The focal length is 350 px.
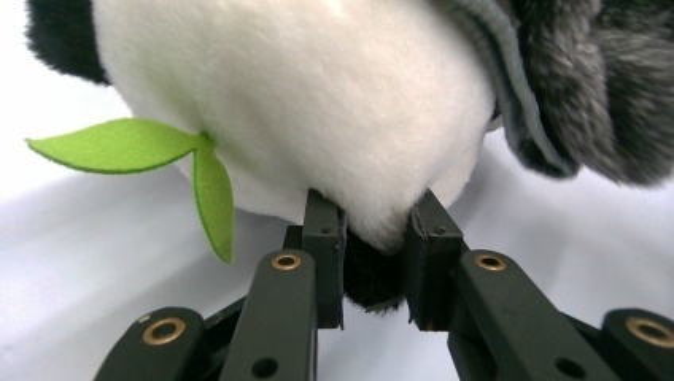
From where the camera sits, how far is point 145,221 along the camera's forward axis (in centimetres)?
13.9

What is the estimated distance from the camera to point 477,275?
0.215 ft

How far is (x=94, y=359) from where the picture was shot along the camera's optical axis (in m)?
0.11

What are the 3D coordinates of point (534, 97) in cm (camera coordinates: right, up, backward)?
(6.9, 3.2, -11.9)

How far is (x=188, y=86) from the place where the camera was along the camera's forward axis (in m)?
0.09

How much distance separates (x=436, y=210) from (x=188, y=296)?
9.6 cm

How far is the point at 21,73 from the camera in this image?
16.2cm

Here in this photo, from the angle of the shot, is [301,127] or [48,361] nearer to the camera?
[301,127]

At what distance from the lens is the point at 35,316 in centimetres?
10.8

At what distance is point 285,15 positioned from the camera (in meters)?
0.07

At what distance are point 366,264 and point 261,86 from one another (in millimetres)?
52

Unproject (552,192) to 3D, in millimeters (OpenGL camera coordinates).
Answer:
(162, -2, -255)

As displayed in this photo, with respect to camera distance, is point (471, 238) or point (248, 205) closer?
point (248, 205)

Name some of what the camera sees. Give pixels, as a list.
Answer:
- green felt leaf (143, 151)

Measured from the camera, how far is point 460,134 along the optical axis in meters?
0.09

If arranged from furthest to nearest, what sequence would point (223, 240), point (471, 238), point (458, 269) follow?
point (471, 238), point (223, 240), point (458, 269)

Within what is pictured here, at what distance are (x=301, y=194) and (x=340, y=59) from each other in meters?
0.04

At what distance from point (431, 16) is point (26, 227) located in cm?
15.1
